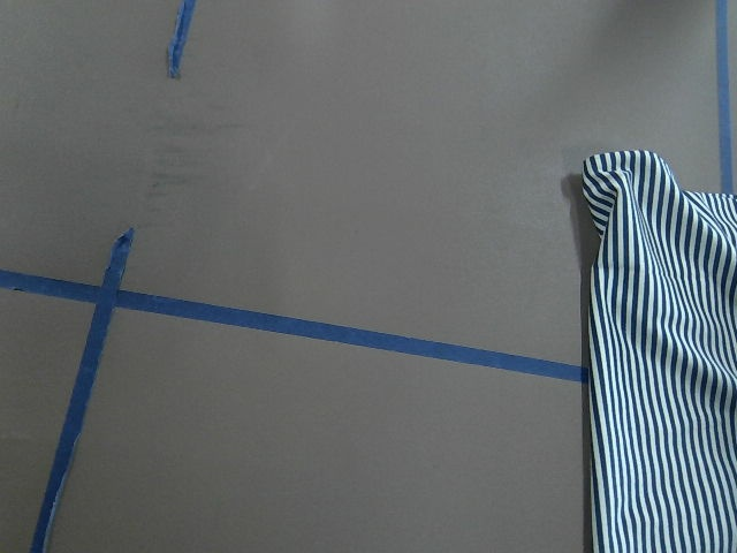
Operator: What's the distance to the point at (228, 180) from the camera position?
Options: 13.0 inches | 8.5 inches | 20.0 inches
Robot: 13.0 inches
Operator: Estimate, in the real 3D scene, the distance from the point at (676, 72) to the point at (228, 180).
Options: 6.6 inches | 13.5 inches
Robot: 13.5 inches
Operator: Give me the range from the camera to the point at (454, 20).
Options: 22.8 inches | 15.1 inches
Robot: 15.1 inches
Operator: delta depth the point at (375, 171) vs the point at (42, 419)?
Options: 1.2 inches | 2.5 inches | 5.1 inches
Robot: 2.5 inches
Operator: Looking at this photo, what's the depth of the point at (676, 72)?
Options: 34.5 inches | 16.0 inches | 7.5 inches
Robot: 16.0 inches
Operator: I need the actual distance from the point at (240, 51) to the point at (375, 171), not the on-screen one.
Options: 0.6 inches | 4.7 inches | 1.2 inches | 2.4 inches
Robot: 4.7 inches
